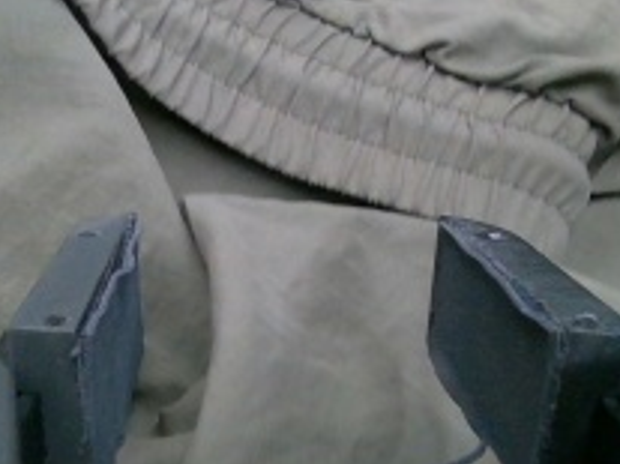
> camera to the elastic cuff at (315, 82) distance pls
About 7 in
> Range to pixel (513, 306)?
About 3 in
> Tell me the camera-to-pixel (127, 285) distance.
About 3 in
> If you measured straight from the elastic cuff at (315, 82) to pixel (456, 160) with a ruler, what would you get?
About 2 in
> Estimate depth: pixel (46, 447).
About 3 in
